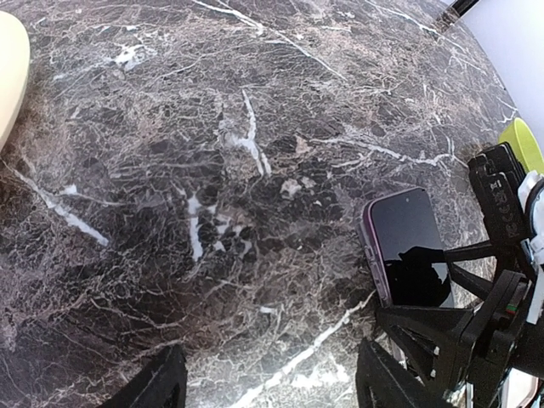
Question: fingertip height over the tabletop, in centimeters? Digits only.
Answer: 7.4

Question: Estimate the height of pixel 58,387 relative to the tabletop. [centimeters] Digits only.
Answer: 0.0

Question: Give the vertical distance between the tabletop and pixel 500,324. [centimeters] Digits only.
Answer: 9.8

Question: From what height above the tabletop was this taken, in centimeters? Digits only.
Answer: 17.2

